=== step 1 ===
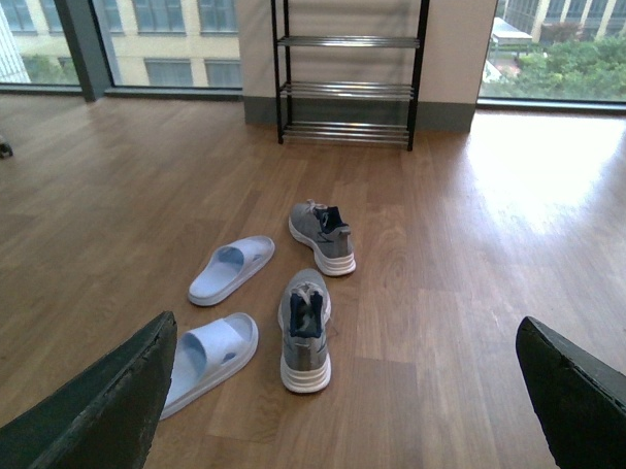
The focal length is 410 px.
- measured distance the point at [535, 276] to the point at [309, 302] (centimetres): 55.5
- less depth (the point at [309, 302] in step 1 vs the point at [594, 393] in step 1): point at [594, 393] in step 1
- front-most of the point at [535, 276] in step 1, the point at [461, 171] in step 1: point at [535, 276] in step 1
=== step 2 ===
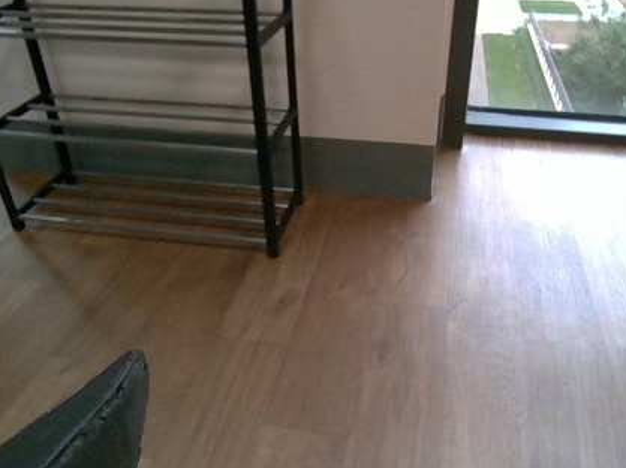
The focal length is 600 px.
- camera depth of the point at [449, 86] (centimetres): 132.3
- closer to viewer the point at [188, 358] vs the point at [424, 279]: point at [188, 358]
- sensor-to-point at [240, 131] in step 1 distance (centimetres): 168.6
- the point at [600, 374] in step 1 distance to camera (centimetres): 7.7
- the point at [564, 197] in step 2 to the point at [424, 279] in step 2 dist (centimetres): 42.5
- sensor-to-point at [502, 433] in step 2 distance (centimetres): 69.9
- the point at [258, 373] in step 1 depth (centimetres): 69.9
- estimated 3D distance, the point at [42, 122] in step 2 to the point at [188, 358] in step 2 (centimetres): 65.2
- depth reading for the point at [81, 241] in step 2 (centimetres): 107.6
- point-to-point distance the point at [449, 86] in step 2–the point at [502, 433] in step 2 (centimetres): 85.0
